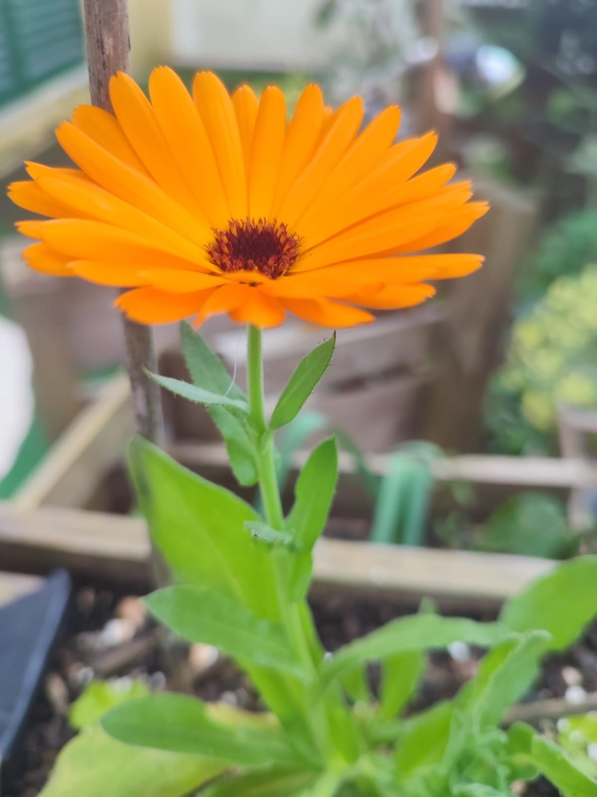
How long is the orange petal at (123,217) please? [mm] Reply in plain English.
That's around 24 mm.

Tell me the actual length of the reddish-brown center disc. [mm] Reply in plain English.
Maybe 14 mm.

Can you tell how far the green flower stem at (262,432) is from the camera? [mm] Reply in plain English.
The depth is 139 mm.

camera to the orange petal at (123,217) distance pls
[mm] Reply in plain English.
122 mm, roughly.

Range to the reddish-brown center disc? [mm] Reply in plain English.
Approximately 143 mm.

